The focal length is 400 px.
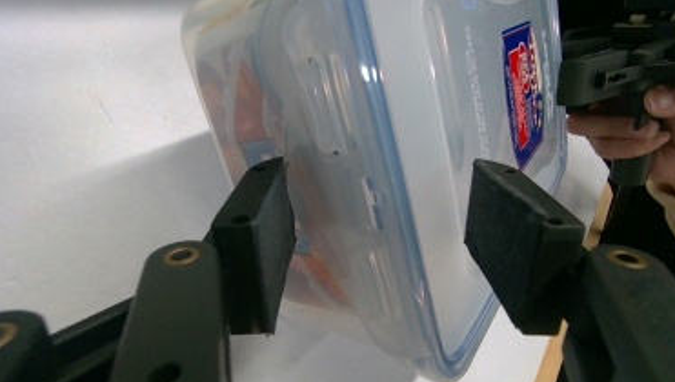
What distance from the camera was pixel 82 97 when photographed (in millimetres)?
146

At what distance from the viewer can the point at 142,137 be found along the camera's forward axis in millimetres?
153

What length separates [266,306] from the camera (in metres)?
0.080

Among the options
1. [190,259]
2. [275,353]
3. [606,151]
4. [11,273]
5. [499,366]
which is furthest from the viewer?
[606,151]

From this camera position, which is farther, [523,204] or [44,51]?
[44,51]

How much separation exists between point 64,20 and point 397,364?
18.8 centimetres

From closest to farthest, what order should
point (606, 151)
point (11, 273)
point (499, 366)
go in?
point (11, 273)
point (499, 366)
point (606, 151)

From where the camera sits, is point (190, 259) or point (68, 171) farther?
point (68, 171)

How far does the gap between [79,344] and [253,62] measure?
7.4 cm

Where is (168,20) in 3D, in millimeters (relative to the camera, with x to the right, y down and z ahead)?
(-79, -79, 188)

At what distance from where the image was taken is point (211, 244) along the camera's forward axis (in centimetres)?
7.7

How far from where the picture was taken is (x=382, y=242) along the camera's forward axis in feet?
0.331

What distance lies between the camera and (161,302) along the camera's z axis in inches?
2.43

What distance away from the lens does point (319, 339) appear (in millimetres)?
148

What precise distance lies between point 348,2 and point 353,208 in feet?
0.156

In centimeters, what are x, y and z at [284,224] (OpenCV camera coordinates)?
(-1.3, 0.9, 10.0)

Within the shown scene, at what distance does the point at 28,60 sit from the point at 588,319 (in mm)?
181

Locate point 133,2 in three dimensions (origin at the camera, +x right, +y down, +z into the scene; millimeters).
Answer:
(-90, -84, 179)

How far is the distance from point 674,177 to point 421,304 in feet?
1.002

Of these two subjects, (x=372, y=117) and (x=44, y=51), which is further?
(x=44, y=51)

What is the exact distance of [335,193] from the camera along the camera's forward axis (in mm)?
103

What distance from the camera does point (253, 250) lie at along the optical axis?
76mm

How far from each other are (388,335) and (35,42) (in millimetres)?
158
